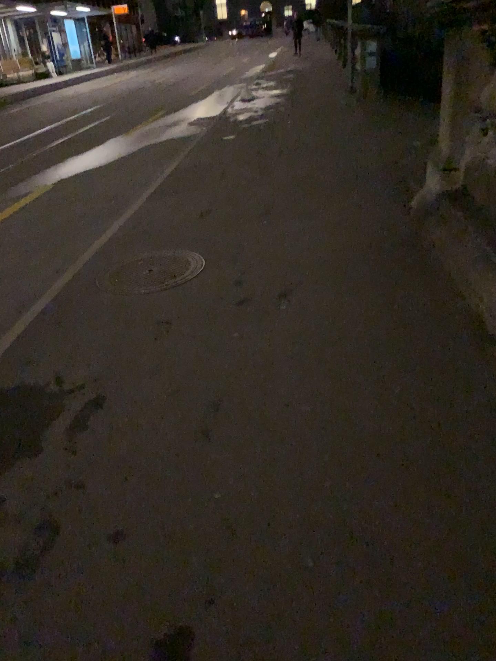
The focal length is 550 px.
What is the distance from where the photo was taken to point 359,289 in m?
3.08

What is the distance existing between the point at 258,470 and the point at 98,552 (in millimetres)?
582

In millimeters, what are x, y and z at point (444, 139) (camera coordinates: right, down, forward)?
(1220, -1137, 3385)

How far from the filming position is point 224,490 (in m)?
1.85

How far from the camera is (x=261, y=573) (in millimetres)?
1550

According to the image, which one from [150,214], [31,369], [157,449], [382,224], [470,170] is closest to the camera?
[157,449]

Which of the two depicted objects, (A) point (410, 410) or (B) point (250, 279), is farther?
(B) point (250, 279)

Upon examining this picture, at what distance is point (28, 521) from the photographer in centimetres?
183

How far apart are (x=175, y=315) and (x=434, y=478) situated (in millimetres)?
1718

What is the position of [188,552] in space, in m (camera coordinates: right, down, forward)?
(-0.17, 0.69, 1.64)

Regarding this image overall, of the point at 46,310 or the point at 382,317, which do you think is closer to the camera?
the point at 382,317

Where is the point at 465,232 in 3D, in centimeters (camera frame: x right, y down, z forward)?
(113, -47, 284)

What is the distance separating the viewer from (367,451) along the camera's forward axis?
1931 millimetres

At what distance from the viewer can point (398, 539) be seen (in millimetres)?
1594

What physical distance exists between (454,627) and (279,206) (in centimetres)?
369

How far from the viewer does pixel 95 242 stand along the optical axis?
4438 mm

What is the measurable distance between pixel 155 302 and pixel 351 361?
132cm

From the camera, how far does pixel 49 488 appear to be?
1957 mm

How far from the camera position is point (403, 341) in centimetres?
255

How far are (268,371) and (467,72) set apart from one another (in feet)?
7.29

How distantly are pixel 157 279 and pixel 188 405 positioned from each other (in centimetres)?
146

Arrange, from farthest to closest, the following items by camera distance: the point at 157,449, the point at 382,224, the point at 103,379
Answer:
the point at 382,224, the point at 103,379, the point at 157,449

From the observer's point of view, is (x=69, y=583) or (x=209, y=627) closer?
(x=209, y=627)
